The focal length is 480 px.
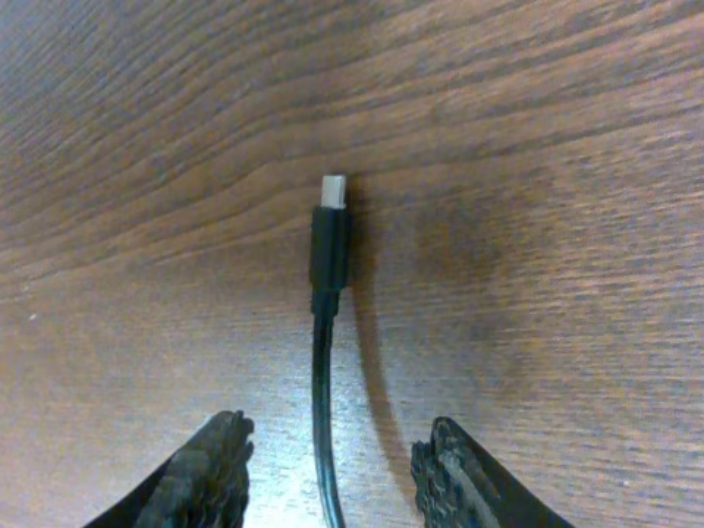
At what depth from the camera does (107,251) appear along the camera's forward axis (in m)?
0.169

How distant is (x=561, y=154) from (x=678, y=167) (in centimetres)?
1.8

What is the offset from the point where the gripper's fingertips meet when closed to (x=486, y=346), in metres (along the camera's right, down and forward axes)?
(0.032, -0.017, 0.008)

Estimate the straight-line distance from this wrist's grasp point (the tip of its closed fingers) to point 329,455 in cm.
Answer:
3.6

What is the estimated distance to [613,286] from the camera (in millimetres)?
88

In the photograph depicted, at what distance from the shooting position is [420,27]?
0.094 m

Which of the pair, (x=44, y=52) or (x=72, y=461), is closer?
(x=44, y=52)

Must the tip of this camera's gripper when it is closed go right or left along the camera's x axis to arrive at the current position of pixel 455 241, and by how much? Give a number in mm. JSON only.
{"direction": "right", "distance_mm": 25}

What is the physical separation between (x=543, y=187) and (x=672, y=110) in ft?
0.074

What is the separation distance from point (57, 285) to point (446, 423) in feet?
0.584

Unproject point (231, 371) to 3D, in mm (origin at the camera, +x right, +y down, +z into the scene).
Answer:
(-38, 34, 150)

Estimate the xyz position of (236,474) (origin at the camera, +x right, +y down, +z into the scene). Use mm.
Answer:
(-22, 41, 91)

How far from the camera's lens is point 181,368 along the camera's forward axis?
163 mm

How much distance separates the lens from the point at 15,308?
22.1cm

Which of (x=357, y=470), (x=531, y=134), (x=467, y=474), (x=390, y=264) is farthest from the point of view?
(x=357, y=470)

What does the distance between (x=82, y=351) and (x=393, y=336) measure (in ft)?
0.491

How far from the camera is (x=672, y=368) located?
8.6cm

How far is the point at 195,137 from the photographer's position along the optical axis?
5.22 inches

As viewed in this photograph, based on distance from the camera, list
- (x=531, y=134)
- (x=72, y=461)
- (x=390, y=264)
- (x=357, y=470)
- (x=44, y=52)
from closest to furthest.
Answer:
(x=531, y=134)
(x=390, y=264)
(x=357, y=470)
(x=44, y=52)
(x=72, y=461)

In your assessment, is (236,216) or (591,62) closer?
(591,62)

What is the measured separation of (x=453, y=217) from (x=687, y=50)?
0.152ft

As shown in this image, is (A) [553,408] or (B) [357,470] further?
(B) [357,470]

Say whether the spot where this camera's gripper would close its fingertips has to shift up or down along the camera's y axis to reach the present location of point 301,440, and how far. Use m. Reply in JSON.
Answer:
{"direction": "down", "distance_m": 0.018}

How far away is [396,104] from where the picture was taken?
10.0 centimetres

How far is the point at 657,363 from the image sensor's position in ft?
0.286

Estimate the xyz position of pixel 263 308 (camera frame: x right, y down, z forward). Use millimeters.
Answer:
(-25, 13, 135)

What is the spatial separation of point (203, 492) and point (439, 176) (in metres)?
0.072
